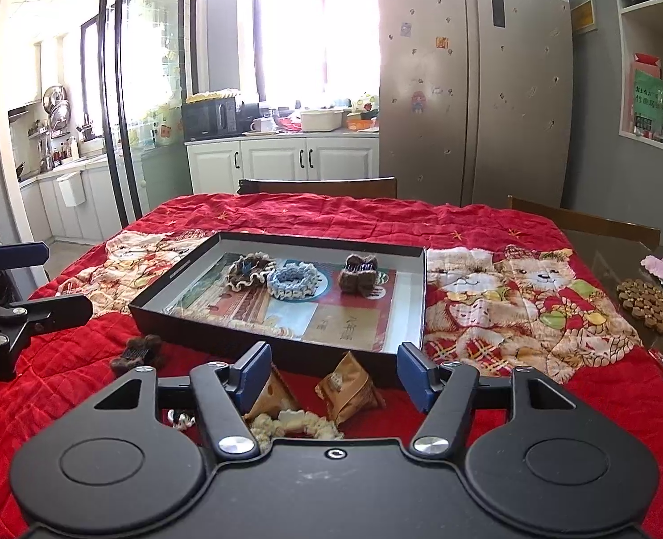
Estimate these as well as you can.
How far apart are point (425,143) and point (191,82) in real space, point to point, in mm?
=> ~1872 mm
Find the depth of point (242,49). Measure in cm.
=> 200.0 cm.
